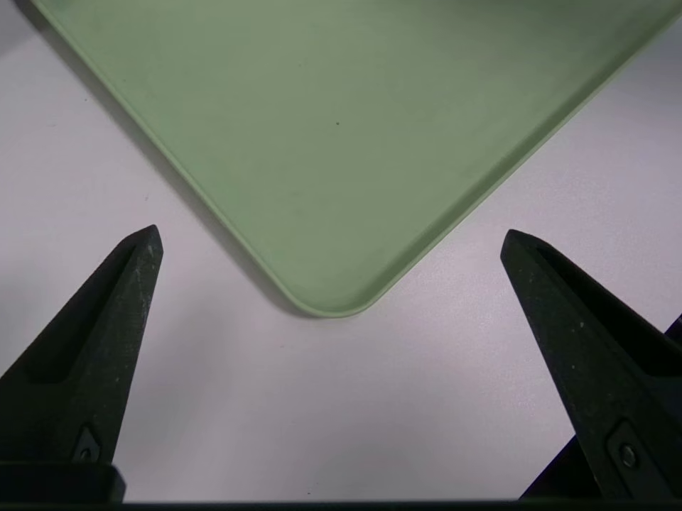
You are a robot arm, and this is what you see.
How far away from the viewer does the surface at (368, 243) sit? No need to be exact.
That's 26 cm.
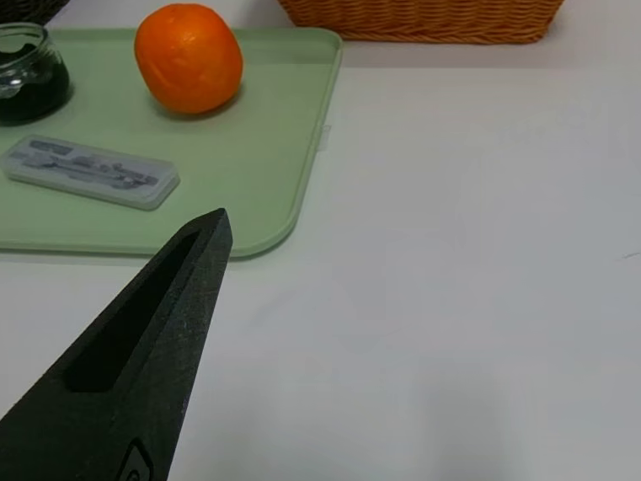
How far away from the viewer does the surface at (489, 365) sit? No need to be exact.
That's 26 cm.
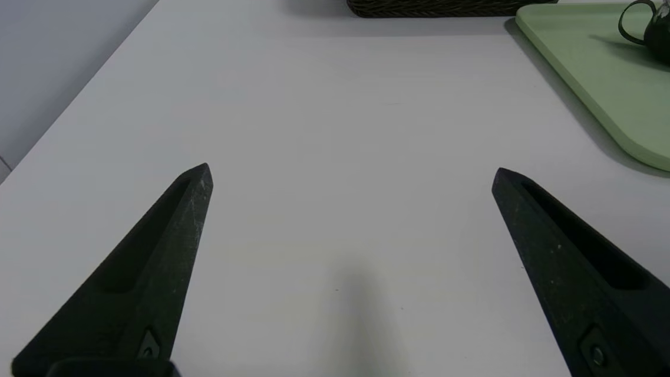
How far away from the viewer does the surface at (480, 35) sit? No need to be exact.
That's 40 cm.
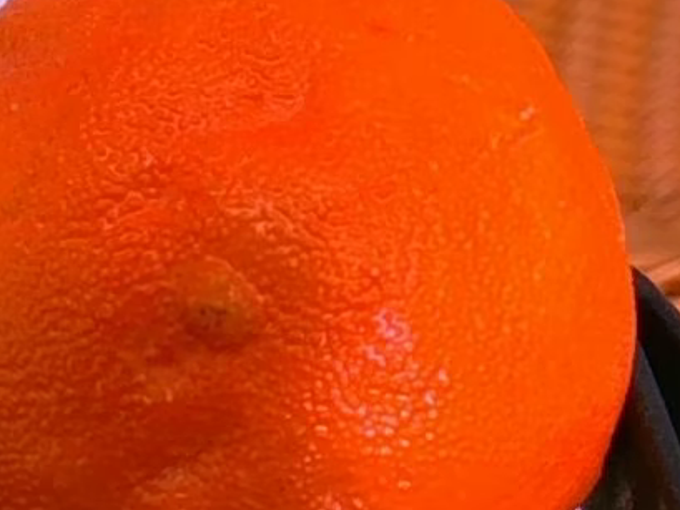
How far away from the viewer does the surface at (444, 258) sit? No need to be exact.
That's 8 cm.
